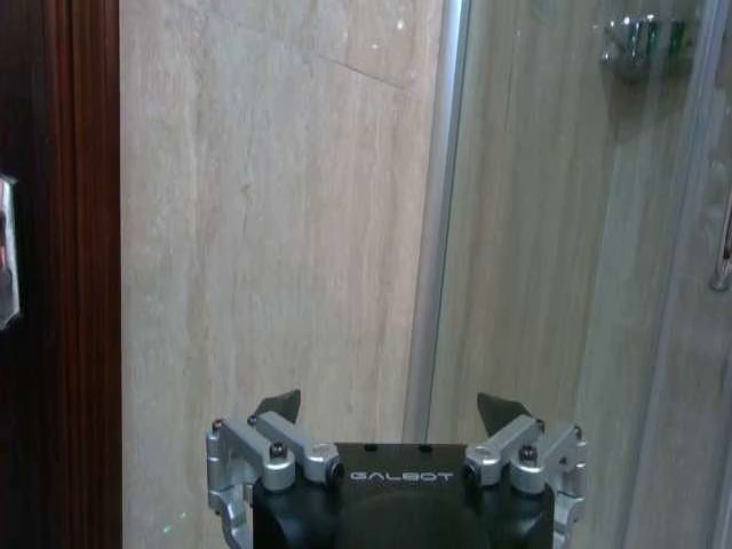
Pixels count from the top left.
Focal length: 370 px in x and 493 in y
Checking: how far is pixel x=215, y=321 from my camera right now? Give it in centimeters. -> It's about 52.4 cm away.
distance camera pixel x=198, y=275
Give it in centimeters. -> Looks like 50.3 cm.
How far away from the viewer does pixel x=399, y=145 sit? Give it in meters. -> I'd estimate 0.673 m.
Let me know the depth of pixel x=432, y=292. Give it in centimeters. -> Looks like 72.1 cm.
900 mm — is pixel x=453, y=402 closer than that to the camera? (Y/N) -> Y
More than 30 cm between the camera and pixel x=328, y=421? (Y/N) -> Y
